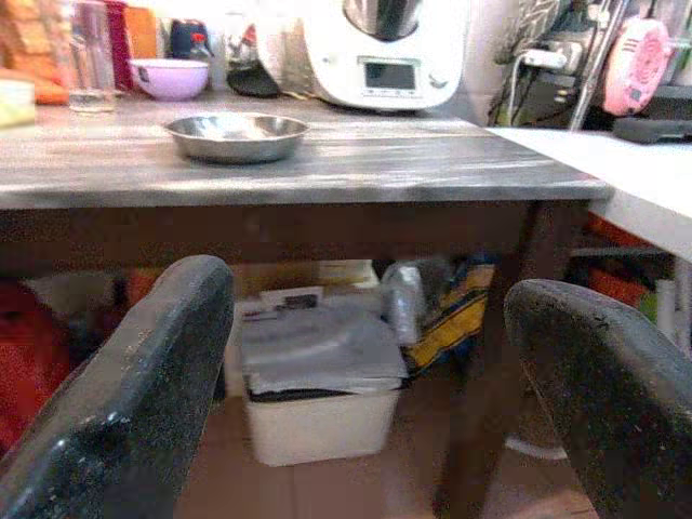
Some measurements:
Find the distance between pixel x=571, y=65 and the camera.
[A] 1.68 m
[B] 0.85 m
[B] 0.85 m
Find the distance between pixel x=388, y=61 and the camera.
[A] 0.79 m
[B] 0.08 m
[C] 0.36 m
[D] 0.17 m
[A] 0.79 m
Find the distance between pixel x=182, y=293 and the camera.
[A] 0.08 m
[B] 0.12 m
[A] 0.08 m
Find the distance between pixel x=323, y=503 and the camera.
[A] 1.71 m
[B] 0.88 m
[B] 0.88 m
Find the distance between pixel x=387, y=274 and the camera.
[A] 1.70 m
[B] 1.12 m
[B] 1.12 m
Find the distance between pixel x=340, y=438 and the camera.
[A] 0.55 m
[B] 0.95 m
[B] 0.95 m
